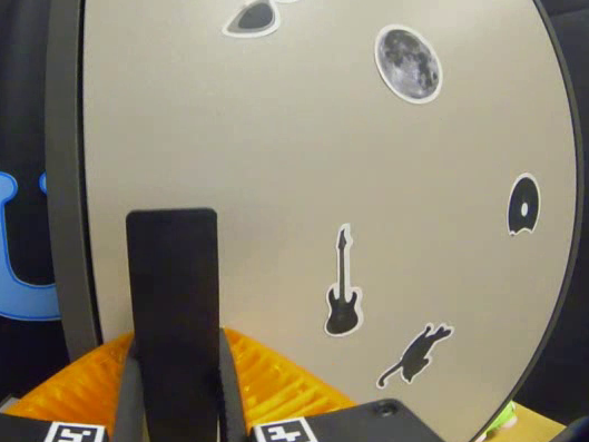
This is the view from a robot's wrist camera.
The pale cabinet door at (306,128) has a depth from the camera of 15.3 cm.
The actual distance between the surface at (312,84) and the surface at (197,330) is close to 12.5 cm.
The camera's distance to the surface at (312,84) comes out to 15.2 cm.
Between the surface at (295,13) and the surface at (197,330), the one that lies farther from the camera is the surface at (295,13).
The distance from the camera to the surface at (163,76) is 12.8 cm.
From the lens, the surface at (372,376) is about 19.6 cm away.
